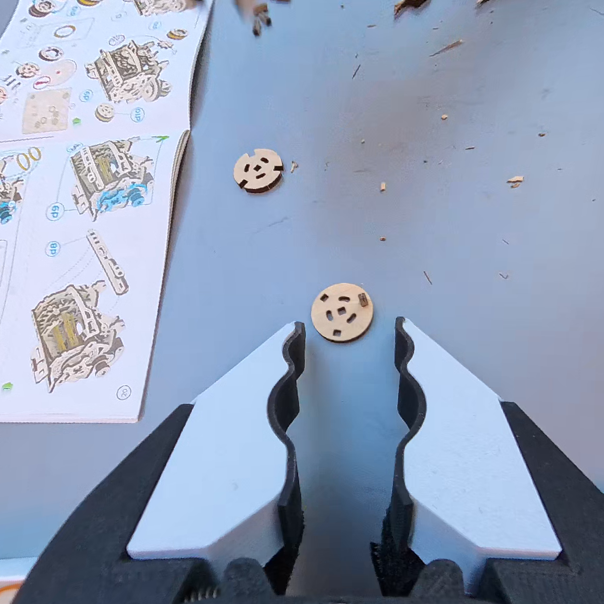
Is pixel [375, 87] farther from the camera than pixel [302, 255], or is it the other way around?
pixel [375, 87]
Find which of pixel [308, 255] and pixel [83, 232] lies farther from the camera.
pixel [83, 232]
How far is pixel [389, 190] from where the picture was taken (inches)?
7
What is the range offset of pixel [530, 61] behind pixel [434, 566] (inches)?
6
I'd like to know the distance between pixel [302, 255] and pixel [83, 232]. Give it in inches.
4
